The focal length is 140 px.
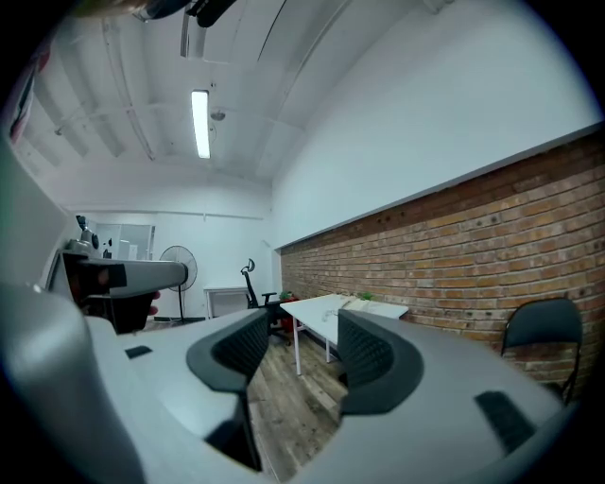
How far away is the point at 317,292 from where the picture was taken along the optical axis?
5.506 ft

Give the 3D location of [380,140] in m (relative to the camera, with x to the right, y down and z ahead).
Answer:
(0.550, -0.688, 0.804)

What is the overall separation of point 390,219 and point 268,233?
8.199 feet

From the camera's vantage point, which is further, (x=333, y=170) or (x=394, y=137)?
(x=333, y=170)

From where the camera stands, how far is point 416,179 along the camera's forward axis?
2.046ft

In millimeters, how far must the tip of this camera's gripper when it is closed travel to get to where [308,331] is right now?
2125

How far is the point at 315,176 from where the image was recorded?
5.111 ft

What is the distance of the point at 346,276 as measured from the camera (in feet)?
4.156

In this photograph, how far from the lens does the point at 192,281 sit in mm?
2153

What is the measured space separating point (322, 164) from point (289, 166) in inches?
40.53

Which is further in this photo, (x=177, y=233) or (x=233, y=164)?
(x=233, y=164)

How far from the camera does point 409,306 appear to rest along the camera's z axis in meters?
0.730

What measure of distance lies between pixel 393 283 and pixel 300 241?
1.470 m

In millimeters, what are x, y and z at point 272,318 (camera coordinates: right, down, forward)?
(-354, 971, 1599)

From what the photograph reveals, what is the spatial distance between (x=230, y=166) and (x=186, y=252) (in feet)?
6.287

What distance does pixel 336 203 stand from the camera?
1.236 meters

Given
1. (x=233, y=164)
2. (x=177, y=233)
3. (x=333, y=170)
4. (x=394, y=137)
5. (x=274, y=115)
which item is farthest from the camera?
(x=233, y=164)

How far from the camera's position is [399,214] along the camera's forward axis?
2.785ft

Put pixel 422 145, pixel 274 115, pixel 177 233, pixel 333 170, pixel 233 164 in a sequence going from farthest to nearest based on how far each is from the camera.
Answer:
1. pixel 233 164
2. pixel 177 233
3. pixel 274 115
4. pixel 333 170
5. pixel 422 145

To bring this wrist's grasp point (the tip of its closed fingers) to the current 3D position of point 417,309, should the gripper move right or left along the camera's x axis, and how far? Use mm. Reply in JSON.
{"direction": "right", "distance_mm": 720}

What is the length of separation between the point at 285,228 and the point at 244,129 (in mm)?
1714

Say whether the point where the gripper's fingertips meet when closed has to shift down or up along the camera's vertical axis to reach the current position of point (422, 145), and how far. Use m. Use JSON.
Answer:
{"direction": "up", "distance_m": 0.574}

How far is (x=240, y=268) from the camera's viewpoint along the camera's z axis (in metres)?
2.624

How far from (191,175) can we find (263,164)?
157.8 cm

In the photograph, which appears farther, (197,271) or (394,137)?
(197,271)

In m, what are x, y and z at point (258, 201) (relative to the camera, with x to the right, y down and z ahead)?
(-0.957, -0.825, 3.045)

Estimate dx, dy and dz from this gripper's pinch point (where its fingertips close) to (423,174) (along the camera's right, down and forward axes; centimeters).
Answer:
(65.6, -39.6, 47.5)
